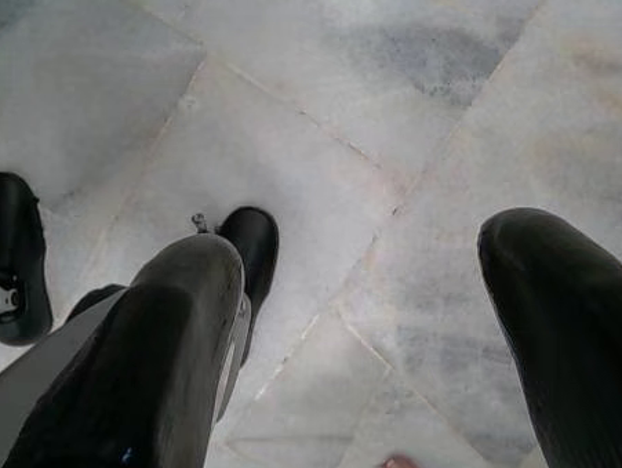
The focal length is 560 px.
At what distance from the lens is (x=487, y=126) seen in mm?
644

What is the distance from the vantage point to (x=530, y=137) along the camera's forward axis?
2.127ft

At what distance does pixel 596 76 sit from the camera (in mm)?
643

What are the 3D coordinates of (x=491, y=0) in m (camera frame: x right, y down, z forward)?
(0.200, -0.257, 0.622)

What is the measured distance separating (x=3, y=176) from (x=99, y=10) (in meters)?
0.21

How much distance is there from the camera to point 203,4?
0.61m

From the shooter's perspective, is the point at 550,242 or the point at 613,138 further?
the point at 613,138

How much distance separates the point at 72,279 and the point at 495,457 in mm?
558

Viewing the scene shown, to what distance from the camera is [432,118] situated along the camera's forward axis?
639mm

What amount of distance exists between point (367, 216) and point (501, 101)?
19.9 cm

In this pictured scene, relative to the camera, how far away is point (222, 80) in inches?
24.39

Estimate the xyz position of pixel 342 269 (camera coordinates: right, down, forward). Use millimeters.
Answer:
(37, 43, 654)

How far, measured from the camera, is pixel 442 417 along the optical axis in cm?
67.9

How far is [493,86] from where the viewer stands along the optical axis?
637 millimetres

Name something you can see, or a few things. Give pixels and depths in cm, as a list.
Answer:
- marble floor [406,54]: 62.6 cm

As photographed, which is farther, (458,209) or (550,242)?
(458,209)

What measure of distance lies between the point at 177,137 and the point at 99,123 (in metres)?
0.09

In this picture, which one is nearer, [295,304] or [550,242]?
[550,242]
